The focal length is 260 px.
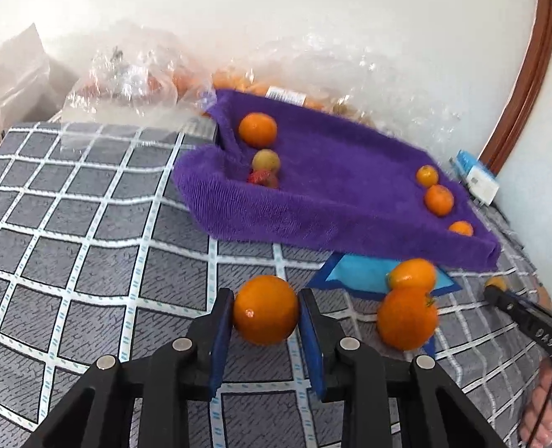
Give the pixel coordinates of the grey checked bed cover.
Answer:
(61, 257)

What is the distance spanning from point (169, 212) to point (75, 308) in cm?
8.8

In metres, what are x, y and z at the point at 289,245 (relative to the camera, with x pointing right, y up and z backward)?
(0.009, -0.015, -0.176)

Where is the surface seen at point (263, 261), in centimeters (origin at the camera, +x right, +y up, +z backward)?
(-0.8, -2.4, -16.2)

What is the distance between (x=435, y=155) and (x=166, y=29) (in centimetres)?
57.1

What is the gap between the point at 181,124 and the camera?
23.8 centimetres

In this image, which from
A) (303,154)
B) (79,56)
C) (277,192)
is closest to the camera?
(277,192)

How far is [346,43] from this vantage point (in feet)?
1.248

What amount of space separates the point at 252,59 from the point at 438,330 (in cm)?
41.8

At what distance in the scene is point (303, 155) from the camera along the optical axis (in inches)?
10.76

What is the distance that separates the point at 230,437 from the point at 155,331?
62 millimetres

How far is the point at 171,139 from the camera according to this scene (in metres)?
0.224

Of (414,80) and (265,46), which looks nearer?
(265,46)

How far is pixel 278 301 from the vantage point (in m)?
0.101

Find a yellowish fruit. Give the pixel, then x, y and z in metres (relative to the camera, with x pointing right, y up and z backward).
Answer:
(266, 160), at (-0.008, 0.052, -0.205)

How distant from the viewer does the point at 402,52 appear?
388mm

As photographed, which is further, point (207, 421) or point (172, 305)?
point (172, 305)

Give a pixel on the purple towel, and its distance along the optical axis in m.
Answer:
(344, 195), 0.237 m

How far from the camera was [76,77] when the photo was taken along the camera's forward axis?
0.336m

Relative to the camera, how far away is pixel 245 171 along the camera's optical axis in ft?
0.668
